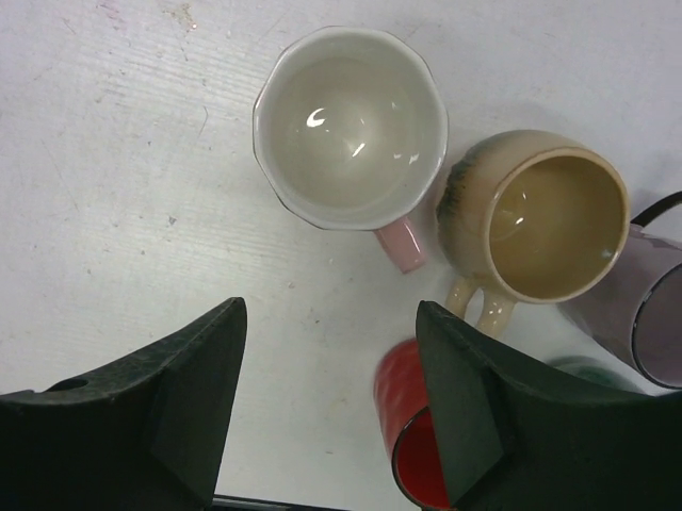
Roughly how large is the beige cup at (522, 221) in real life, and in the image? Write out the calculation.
Physical size: about 10.1 cm
Endpoints: (481, 141), (563, 300)
Size in pixels = sqrt((563 - 481)^2 + (300 - 141)^2) = 179 px
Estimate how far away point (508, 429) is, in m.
0.071
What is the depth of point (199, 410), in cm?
9.9
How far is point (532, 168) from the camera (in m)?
0.272
